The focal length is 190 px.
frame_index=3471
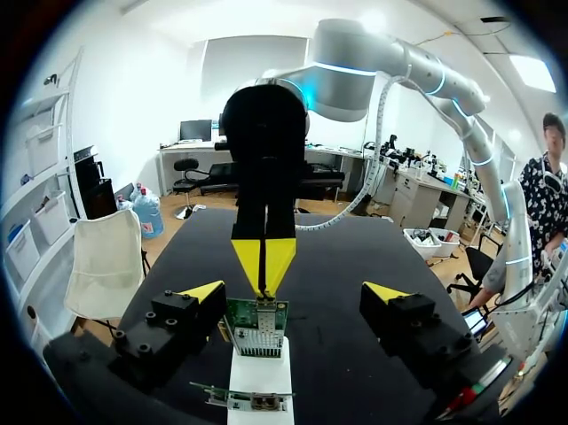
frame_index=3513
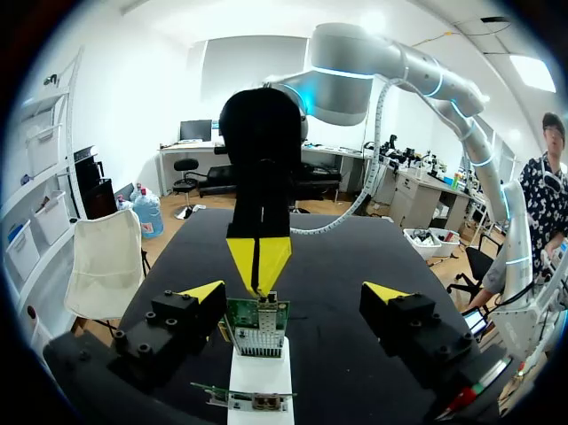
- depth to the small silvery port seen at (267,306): 0.14 metres
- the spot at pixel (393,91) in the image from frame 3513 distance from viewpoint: 2.13 metres
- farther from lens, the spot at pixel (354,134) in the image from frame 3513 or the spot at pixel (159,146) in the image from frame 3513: the spot at pixel (354,134) in the image from frame 3513
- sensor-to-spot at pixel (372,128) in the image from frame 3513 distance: 2.54 metres
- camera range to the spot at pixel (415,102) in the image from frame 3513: 2.15 metres
